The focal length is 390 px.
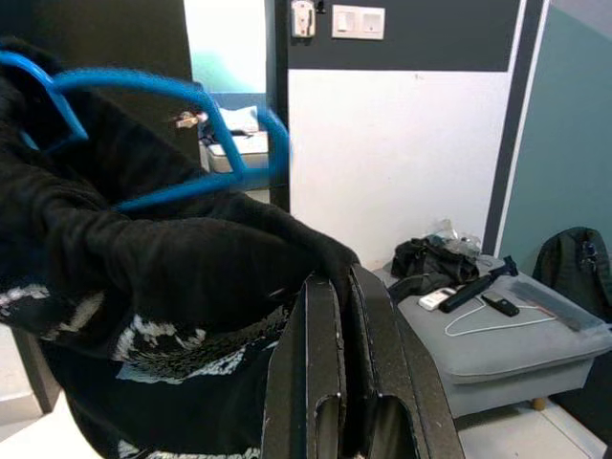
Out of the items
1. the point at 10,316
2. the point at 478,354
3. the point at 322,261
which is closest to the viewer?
the point at 322,261

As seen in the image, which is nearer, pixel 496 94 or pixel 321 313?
pixel 321 313

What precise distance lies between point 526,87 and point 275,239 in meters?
1.448

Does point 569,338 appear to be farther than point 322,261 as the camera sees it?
Yes

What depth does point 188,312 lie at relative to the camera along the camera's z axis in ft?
0.362

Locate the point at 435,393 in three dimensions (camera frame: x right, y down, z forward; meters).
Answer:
(0.022, 0.029, 0.067)

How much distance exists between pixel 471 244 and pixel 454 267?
83 millimetres

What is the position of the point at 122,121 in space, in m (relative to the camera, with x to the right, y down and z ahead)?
(-0.085, -0.046, 0.174)

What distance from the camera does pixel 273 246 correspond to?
11.0 cm

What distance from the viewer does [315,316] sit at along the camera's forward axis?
0.079 m

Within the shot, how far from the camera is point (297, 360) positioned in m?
0.071

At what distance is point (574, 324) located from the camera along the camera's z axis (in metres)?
1.001

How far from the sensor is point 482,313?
104.6 cm

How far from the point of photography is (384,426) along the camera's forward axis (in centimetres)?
6.7

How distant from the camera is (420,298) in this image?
110.2 centimetres

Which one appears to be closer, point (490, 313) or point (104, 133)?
point (104, 133)

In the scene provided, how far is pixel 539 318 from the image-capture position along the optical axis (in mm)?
1022

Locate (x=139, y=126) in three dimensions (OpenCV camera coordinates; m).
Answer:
(-0.078, -0.044, 0.175)

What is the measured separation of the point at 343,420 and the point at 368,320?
0.020 meters

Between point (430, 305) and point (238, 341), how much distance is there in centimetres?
102.5

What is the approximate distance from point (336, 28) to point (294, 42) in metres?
0.122

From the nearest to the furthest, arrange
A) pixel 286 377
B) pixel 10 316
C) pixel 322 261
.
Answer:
pixel 286 377, pixel 322 261, pixel 10 316
